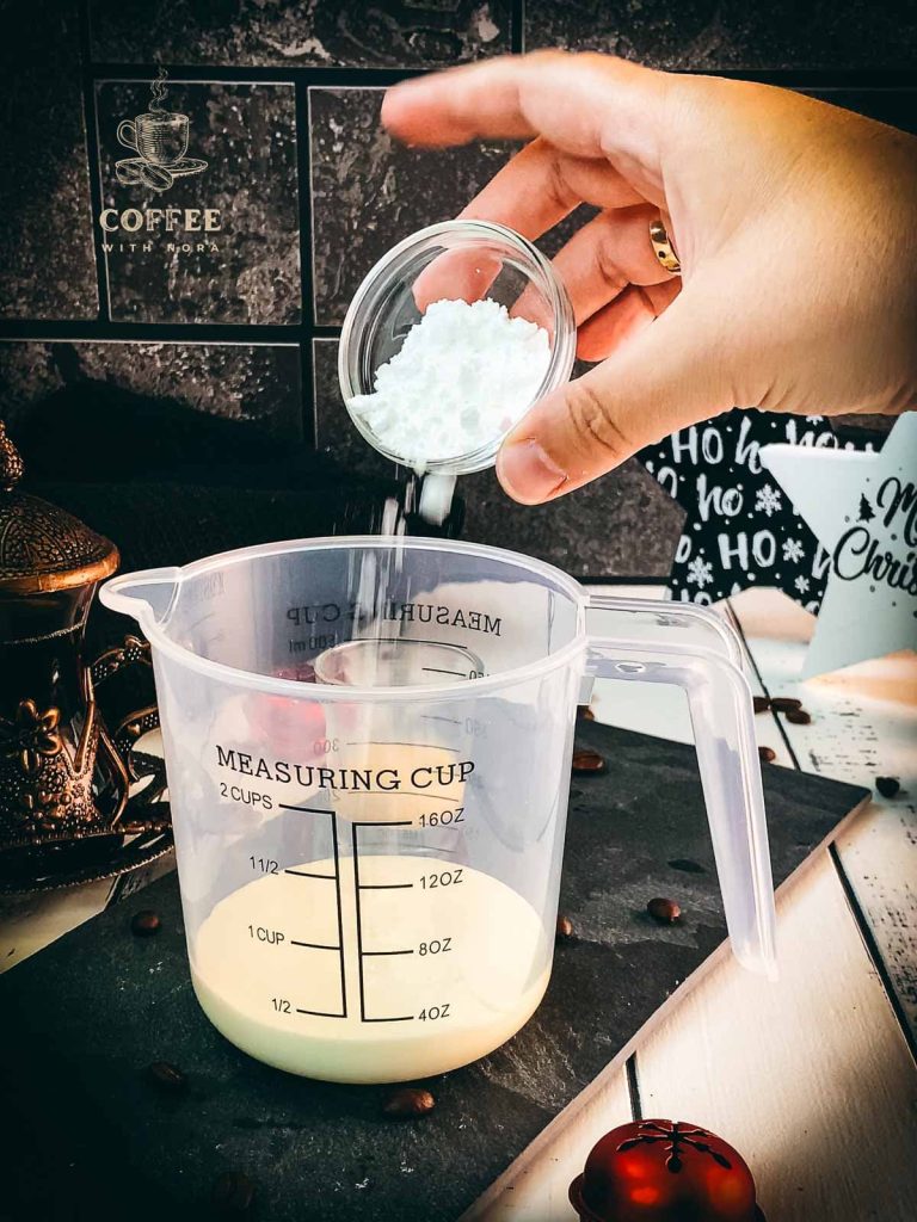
<question>Guess the length of the measuring cup handle at <718, 776>.</question>
<answer>Approx. 7.4 cm.</answer>
<question>Hey, how wide's the small glass bowl at <469, 282>?</question>
<answer>Approx. 6.0 cm.</answer>
<question>Tell me how wide the clear plastic measuring cup at <405, 787> is.</question>
<answer>Approx. 12.0 cm.</answer>
<question>Which lies at the greater depth: the clear plastic measuring cup at <405, 787> or the small glass bowl at <469, 282>?</question>
<answer>The small glass bowl.</answer>
<question>Find the distance between the measuring cup handle at <718, 776> and the camera.</question>
<answer>Approx. 34.4 cm.</answer>
